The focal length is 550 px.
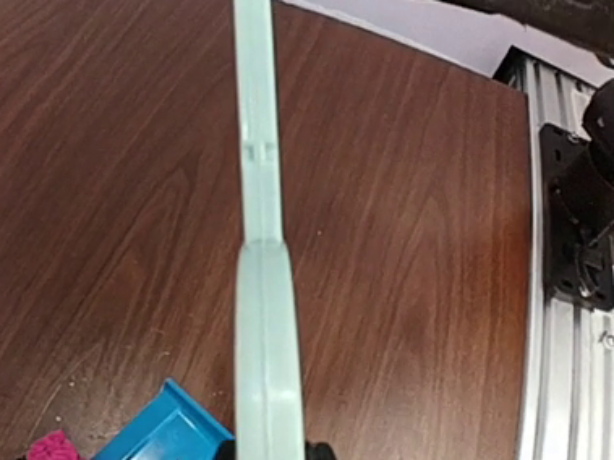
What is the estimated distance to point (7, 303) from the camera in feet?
0.987

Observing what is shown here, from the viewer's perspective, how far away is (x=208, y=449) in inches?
11.23

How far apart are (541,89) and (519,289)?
270 mm

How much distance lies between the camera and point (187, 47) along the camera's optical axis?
46.1cm

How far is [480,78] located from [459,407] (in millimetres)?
348

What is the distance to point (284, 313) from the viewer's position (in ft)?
0.303

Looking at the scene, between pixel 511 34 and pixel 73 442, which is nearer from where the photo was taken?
pixel 73 442

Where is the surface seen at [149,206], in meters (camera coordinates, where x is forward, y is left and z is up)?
(0.364, 0.108, 0.016)

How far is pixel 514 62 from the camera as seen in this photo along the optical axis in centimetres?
59.2

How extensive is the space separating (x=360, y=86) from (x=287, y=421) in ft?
1.439

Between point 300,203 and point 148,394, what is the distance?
0.574 feet

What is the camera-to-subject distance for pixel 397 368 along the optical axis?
342mm

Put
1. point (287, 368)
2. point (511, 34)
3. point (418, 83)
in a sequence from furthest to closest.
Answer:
1. point (511, 34)
2. point (418, 83)
3. point (287, 368)

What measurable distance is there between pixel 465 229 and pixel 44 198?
315 mm

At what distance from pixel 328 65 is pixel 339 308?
9.60 inches

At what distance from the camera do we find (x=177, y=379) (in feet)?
1.001

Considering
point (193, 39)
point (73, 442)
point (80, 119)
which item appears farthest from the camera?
point (193, 39)

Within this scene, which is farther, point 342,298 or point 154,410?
point 342,298

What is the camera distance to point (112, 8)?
0.471 m

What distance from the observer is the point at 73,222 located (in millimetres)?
342

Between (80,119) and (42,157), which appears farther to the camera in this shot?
(80,119)

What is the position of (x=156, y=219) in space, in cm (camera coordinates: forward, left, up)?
(36.0, 10.2, 0.7)

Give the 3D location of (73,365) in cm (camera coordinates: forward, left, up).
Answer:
(29.3, 13.5, -8.1)
